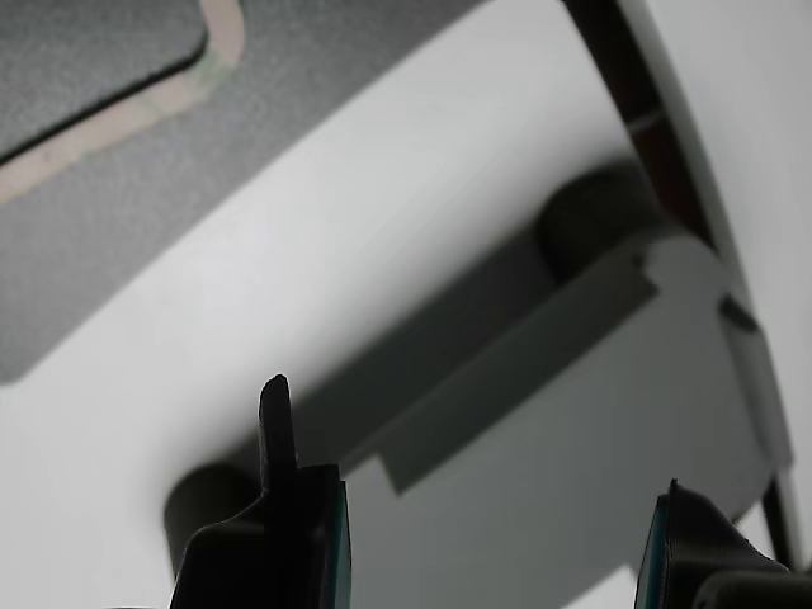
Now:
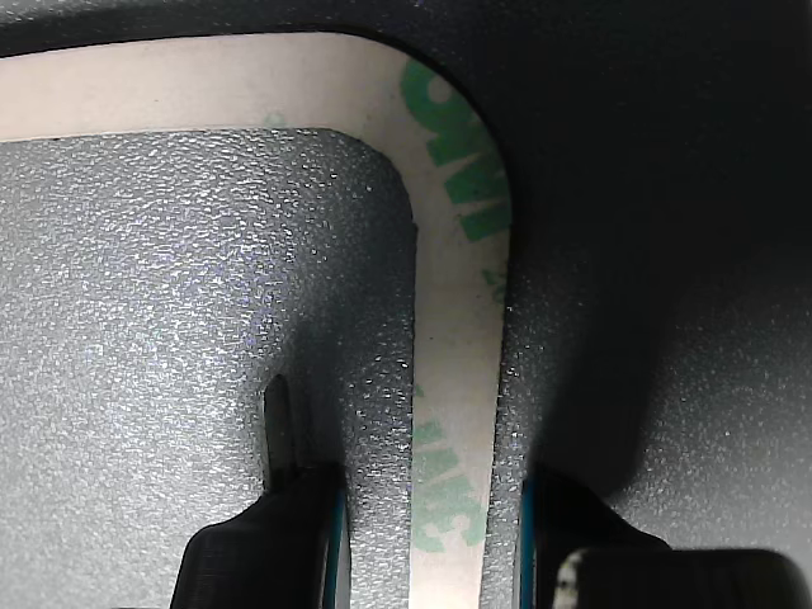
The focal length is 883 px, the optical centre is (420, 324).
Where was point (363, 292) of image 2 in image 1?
out of view
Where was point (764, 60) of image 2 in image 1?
out of view
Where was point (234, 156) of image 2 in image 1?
out of view
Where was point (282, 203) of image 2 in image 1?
out of view
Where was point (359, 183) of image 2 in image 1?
out of view
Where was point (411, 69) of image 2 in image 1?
out of view
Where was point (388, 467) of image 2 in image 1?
out of view
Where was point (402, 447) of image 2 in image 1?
out of view
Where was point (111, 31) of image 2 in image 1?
out of view
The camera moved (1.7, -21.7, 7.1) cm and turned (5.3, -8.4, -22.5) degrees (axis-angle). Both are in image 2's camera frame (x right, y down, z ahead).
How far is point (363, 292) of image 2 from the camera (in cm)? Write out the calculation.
Match in image 1: out of view, so can't triangulate
Depth ≈ 10.7 cm
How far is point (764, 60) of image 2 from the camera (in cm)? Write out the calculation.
Match in image 1: out of view, so can't triangulate
Depth ≈ 9.0 cm
